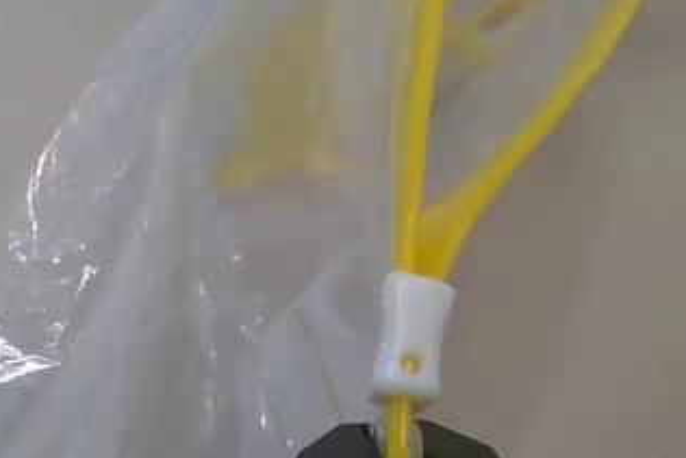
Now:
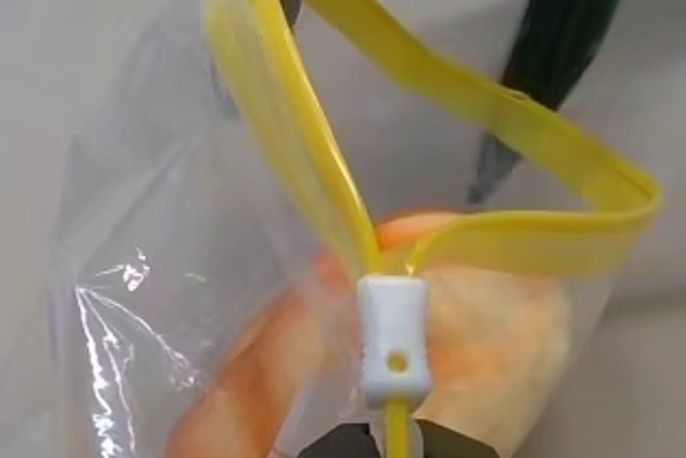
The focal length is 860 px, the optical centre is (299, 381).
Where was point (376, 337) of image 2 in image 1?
moved
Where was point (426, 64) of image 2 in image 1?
out of view
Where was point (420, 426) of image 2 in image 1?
on the gripper
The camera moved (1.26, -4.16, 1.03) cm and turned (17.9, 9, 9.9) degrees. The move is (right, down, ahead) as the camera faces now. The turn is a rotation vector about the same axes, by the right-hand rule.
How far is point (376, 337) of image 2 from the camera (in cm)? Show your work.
In image 1: it moved, so can't triangulate
Depth ≈ 9.2 cm
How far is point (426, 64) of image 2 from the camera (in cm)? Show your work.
In image 1: out of view, so can't triangulate
Depth ≈ 16.1 cm
